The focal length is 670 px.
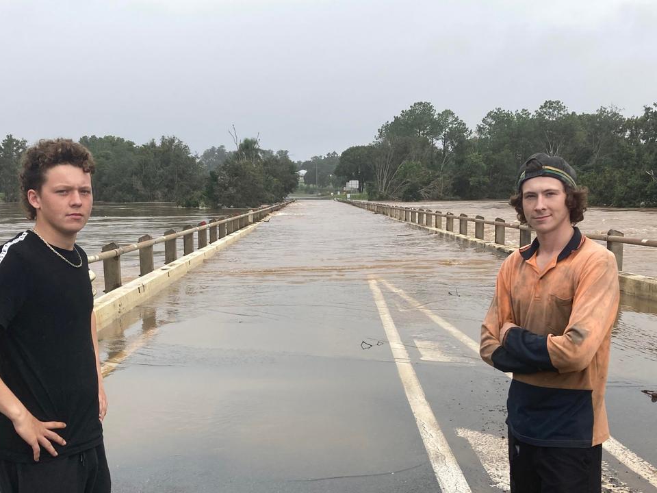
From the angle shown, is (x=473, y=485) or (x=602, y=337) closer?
(x=602, y=337)

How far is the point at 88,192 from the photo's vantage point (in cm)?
252

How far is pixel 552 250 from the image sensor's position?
272cm

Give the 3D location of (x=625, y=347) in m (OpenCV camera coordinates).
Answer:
(3.36, 1.14, 7.74)

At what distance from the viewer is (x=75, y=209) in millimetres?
2412

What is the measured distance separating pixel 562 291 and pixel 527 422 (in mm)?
521

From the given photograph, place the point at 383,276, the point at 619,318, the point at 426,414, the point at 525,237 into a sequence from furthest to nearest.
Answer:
the point at 525,237 > the point at 383,276 > the point at 619,318 > the point at 426,414

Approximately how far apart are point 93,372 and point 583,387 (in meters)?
1.86

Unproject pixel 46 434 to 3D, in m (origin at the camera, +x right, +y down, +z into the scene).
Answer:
(-0.97, 0.64, 2.24)

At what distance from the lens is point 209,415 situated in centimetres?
521

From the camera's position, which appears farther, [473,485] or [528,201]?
[473,485]

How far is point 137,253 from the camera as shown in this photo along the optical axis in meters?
23.2

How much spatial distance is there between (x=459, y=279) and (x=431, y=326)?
195 inches

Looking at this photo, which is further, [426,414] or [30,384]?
[426,414]

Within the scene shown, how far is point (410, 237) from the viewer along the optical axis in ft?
84.3

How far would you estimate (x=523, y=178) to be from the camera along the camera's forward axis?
9.09ft

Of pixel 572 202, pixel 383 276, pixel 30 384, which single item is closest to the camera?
pixel 30 384

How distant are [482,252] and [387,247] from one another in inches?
135

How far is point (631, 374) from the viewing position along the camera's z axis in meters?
6.54

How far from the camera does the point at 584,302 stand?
2.49 m

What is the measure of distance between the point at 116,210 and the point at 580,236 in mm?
74384

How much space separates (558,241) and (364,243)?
67.8 ft

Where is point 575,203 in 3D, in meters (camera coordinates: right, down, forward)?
(0.99, -0.17, 2.74)
